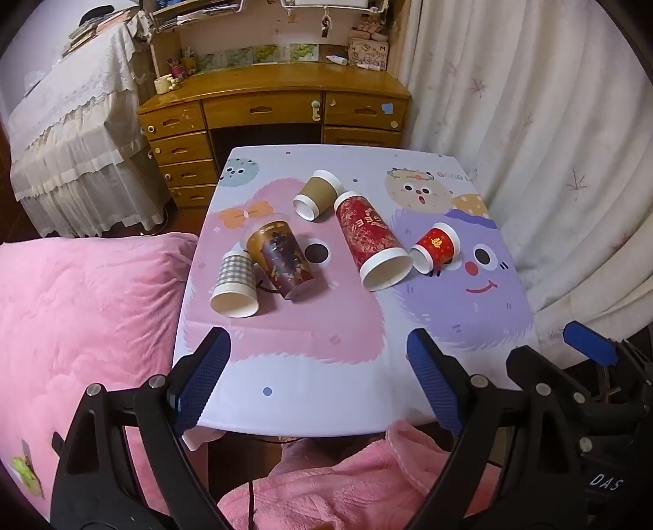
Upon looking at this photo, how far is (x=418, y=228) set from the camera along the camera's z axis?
1.651 ft

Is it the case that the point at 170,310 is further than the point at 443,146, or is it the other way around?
the point at 443,146

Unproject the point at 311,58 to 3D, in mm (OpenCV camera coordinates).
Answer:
(-49, -1136, 1106)

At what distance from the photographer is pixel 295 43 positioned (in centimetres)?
102.4

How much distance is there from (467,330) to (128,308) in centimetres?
76.2

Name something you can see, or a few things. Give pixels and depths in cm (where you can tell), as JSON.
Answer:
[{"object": "cartoon-print table", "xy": [327, 387], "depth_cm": 33.0}, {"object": "white curtain", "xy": [551, 143]}, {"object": "wooden desk", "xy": [278, 106], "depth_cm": 87.6}, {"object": "plain brown cup", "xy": [316, 194], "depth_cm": 46.7}, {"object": "lace-covered bed", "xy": [74, 135]}, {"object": "small red cup", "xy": [435, 247], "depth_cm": 40.2}]

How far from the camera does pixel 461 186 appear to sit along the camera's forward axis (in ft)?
1.96

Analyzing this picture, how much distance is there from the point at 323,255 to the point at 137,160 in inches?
47.29

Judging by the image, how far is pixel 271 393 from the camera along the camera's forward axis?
1.055 feet

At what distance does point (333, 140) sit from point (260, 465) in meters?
1.40

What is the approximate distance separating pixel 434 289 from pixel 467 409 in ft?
1.29

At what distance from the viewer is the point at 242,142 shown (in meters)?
1.04

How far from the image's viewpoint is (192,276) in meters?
0.42

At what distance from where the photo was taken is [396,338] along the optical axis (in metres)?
0.37

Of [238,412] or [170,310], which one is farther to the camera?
[170,310]

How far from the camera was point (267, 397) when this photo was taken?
1.045 feet

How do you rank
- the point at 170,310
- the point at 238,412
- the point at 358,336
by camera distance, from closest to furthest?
the point at 238,412 < the point at 358,336 < the point at 170,310

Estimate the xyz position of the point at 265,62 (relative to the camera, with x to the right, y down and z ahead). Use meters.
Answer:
(-0.311, -1.130, 1.104)
